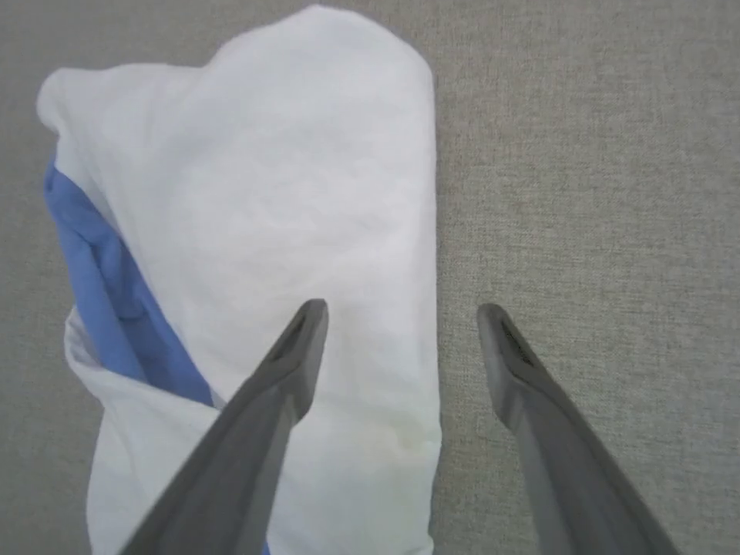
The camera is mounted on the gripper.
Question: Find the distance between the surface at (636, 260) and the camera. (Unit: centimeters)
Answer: 12.7

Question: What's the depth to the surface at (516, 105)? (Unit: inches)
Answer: 5.9

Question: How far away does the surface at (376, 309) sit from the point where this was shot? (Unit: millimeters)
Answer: 117

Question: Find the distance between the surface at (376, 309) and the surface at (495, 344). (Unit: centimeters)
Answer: 3.9

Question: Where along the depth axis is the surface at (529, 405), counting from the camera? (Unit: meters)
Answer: 0.074

